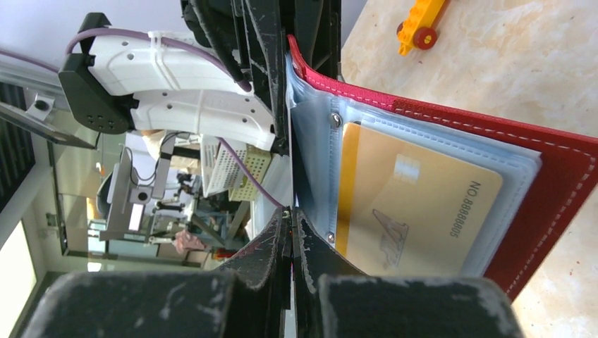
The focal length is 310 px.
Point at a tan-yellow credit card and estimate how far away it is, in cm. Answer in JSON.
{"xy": [418, 195], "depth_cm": 11.0}
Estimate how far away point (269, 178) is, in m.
0.935
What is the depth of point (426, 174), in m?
0.104
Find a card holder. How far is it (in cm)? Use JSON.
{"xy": [563, 184], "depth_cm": 8.3}
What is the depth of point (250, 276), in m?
0.069
